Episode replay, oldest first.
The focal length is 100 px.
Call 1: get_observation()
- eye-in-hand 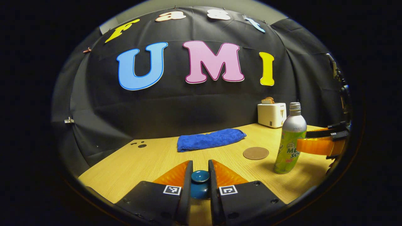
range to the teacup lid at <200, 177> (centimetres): 9.8
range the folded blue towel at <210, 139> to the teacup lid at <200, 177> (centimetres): 36.1
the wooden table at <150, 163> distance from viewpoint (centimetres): 30.1
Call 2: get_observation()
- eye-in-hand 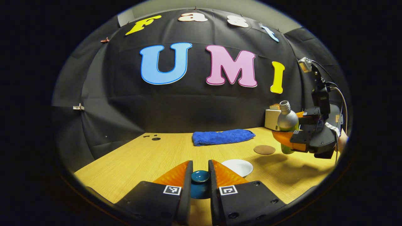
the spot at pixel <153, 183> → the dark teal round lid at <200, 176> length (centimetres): 5.7
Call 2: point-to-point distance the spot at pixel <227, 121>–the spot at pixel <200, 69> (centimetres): 41.9
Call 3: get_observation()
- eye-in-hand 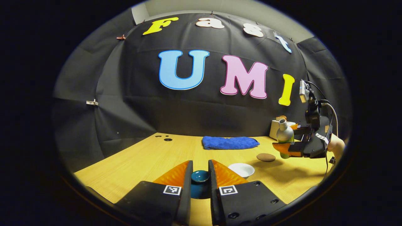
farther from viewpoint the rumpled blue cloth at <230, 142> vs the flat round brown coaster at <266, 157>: rumpled blue cloth
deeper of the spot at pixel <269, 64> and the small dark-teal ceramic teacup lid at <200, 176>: spot at pixel <269, 64>
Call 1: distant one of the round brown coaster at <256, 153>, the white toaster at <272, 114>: white toaster
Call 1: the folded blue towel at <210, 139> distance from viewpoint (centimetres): 45.3
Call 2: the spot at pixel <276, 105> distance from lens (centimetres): 58.7
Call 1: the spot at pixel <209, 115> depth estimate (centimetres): 59.8
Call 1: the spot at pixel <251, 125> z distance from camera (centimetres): 66.5
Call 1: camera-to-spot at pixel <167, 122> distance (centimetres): 57.2
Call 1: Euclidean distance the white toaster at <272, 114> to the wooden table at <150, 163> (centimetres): 69.8
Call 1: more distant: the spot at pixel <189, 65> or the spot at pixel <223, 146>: spot at pixel <189, 65>
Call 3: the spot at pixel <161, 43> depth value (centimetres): 51.7
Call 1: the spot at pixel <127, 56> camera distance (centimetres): 38.7
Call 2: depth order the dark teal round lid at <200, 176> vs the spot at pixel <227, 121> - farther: spot at pixel <227, 121>
